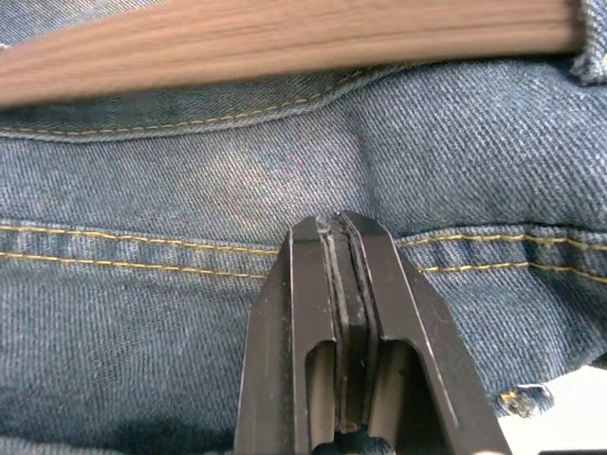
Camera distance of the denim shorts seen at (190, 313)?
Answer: 0.097 m
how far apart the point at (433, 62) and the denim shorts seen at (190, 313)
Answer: 0.086 m
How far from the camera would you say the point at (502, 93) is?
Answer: 0.080 m
